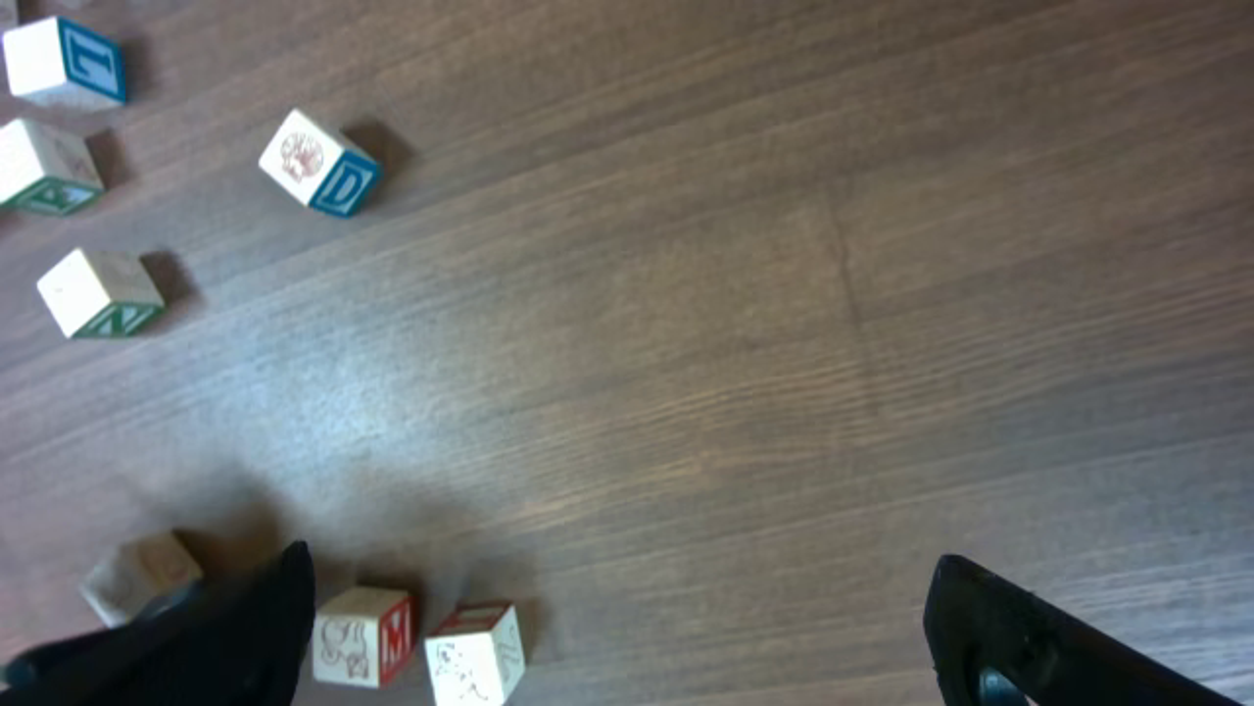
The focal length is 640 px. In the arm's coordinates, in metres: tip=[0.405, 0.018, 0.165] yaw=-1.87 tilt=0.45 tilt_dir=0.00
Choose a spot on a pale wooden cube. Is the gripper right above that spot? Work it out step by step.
Pale wooden cube: at (477, 663)
Going straight down, the gripper lands at: (682, 436)
Gap right in the image ≈ -0.081 m
Gap up in the image ≈ -0.091 m
Image right, in the arm's axes = (cos(yaw), sin(yaw)) = (cos(-1.87), sin(-1.87)) = (-0.295, -0.956)
Image up, in the arm's axes = (-sin(yaw), cos(yaw)) = (0.956, -0.295)
Move = gap right × image right + gap up × image up = -0.081 × (-0.295, -0.956) + (-0.091) × (0.956, -0.295) = (-0.063, 0.104) m
Target = tip + move = (0.405, 0.018) + (-0.063, 0.104) = (0.342, 0.122) m
Distance to move = √((-0.063)² + 0.104²) = 0.122 m
Lined up (within 0.02 m)? 0.122 ≥ 0.02, so no
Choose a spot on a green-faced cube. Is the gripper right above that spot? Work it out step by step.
Green-faced cube: at (102, 297)
Going straight down, the gripper lands at: (682, 436)
Gap right in the image ≈ -0.259 m
Gap up in the image ≈ 0.059 m
Image right, in the arm's axes = (cos(yaw), sin(yaw)) = (cos(-1.87), sin(-1.87)) = (-0.295, -0.956)
Image up, in the arm's axes = (-sin(yaw), cos(yaw)) = (0.956, -0.295)
Move = gap right × image right + gap up × image up = -0.259 × (-0.295, -0.956) + 0.059 × (0.956, -0.295) = (0.133, 0.230) m
Target = tip + move = (0.405, 0.018) + (0.133, 0.230) = (0.538, 0.248) m
Distance to move = √(0.133² + 0.230²) = 0.266 m
Lined up (within 0.02 m)? 0.266 ≥ 0.02, so no
